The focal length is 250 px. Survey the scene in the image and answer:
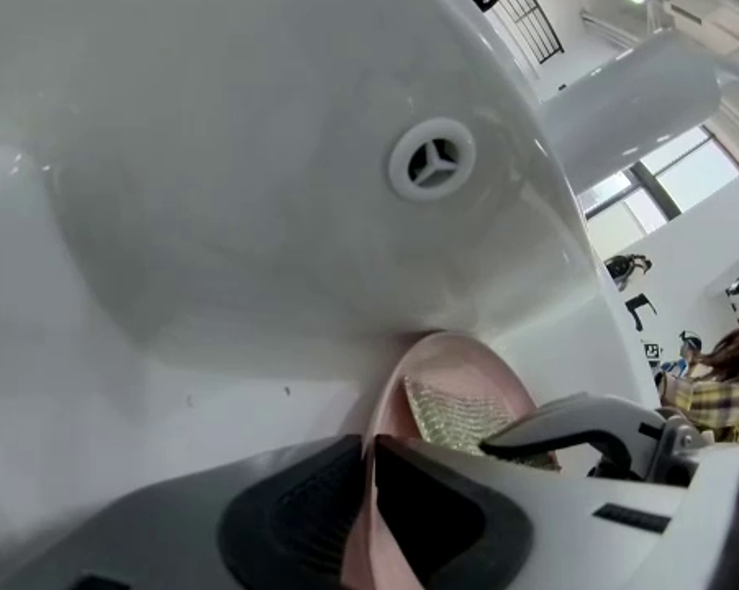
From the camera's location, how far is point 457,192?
0.084 metres

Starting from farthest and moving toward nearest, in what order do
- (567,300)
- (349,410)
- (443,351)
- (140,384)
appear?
(567,300)
(443,351)
(349,410)
(140,384)

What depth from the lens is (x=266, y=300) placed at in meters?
0.097

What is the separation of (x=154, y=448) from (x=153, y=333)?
0.047 m

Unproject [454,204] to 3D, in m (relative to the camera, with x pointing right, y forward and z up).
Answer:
(0.031, 0.087, 0.034)

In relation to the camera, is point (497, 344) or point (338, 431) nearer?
point (338, 431)

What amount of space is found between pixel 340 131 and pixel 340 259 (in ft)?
0.152

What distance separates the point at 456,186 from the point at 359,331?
93 millimetres

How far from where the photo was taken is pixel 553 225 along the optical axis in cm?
11.3

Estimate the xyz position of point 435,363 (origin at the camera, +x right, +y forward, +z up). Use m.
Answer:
(0.050, 0.178, -0.051)

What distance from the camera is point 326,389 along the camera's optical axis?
13.2cm

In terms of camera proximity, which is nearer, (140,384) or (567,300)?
(140,384)

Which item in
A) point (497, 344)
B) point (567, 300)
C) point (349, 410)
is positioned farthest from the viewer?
point (497, 344)

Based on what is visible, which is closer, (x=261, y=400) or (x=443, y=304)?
(x=261, y=400)

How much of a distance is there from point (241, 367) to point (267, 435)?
3.5 centimetres

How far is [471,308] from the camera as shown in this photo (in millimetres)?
166

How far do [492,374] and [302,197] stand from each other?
0.735ft

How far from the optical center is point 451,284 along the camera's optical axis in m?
0.133

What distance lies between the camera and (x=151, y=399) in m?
0.074

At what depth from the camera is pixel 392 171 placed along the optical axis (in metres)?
0.071

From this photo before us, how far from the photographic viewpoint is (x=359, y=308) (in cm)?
12.5

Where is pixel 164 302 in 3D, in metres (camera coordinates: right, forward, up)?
(-0.075, 0.075, -0.001)
